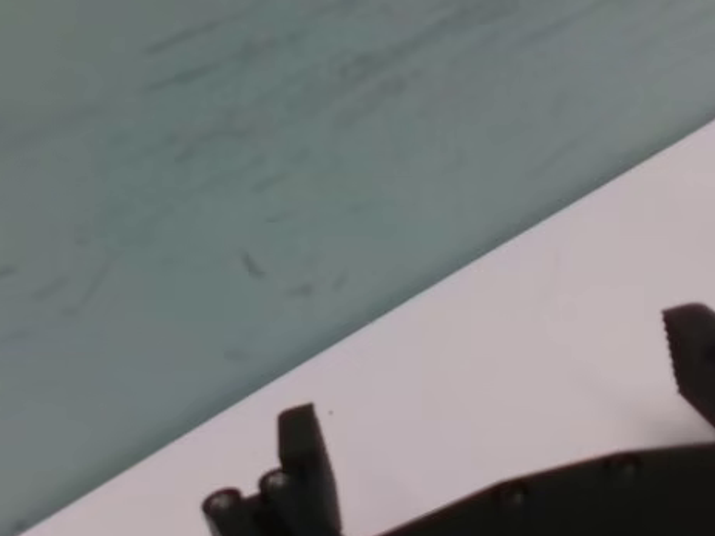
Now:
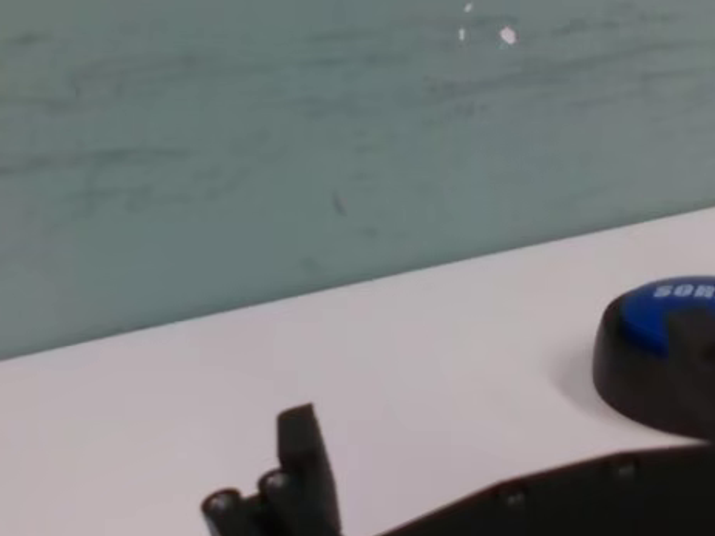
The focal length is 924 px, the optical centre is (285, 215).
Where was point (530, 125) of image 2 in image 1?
[484, 81]
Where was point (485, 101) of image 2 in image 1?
[419, 66]
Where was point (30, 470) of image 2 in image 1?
out of view
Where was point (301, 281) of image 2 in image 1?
[231, 382]
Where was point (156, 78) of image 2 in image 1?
out of view
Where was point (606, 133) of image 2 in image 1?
[580, 62]
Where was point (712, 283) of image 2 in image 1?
out of view
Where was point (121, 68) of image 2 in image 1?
out of view
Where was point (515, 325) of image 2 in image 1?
[558, 398]
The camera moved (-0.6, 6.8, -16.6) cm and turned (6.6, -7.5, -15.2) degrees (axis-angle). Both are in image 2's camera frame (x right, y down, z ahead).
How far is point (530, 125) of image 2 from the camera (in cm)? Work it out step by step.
Match in image 1: (484, 81)
Lens distortion: small
Without the rotation = (484, 81) rotated by (-6.6, 7.5, 15.2) degrees = (627, 259)
Parallax in y = 259 - 125 = 134 px
Pixels from centre = 259 - 215 = 44 px
Depth = (focal length * move down - pixels from centre * move ahead) / parallax = (924 * 6.8 - 44 * (-16.6)) / 134 = (6283.2 - (-730.4)) / 134 = 7013.6 / 134 = 52.3 cm
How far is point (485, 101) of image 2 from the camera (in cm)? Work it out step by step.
Match in image 1: (419, 66)
Lens distortion: small
Without the rotation = (419, 66) rotated by (-6.6, 7.5, 15.2) degrees = (564, 227)
Parallax in y = 227 - 101 = 126 px
Pixels from centre = 227 - 215 = 12 px
Depth = (focal length * move down - pixels from centre * move ahead) / parallax = (924 * 6.8 - 12 * (-16.6)) / 126 = (6283.2 - (-199.2)) / 126 = 6482.4 / 126 = 51.4 cm
